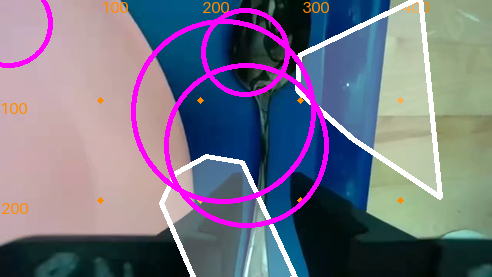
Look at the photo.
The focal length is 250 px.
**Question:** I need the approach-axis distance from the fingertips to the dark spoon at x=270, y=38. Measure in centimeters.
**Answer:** 1.7

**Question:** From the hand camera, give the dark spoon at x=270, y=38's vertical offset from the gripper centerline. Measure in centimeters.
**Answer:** up 5.8

